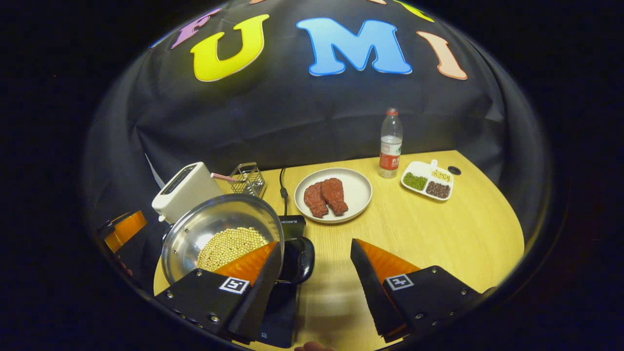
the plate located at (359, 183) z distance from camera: 44.6 centimetres
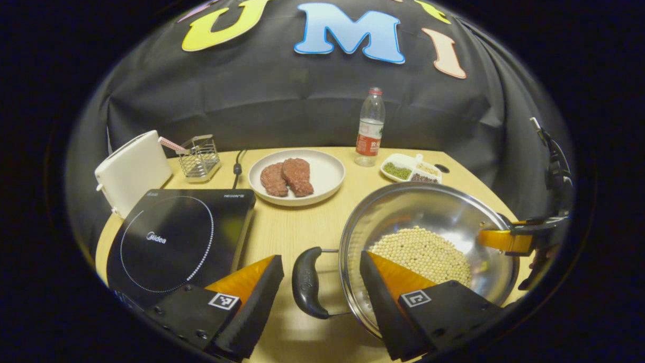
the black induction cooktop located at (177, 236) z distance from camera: 16.3 centimetres
